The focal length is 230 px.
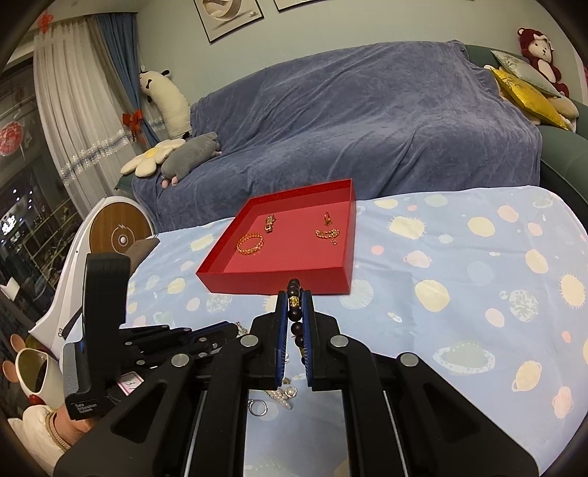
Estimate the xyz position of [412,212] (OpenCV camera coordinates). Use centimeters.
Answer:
(21.4, -4.6, 36.9)

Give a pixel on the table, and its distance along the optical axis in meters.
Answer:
[459, 293], 0.217 meters

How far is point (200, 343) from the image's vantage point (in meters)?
0.168

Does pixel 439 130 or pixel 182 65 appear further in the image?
pixel 182 65

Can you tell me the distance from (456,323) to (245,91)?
5.422 feet

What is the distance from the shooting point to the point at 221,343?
0.183 meters

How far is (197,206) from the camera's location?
109.7 cm

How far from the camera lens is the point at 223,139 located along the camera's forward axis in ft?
4.641

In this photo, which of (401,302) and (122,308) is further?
(401,302)

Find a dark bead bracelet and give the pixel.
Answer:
(294,319)

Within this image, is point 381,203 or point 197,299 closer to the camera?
point 197,299

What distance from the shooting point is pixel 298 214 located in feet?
1.569

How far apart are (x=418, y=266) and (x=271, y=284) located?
0.204m

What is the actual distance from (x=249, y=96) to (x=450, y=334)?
1615mm

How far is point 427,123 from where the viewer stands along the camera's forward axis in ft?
2.409

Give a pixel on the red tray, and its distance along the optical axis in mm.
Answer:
[279, 282], 296 mm

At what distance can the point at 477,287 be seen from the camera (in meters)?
0.211

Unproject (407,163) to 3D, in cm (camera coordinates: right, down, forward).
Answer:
(41.8, -27.7, 73.2)

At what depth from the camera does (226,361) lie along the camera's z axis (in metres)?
0.064

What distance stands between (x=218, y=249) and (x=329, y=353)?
14.20 inches
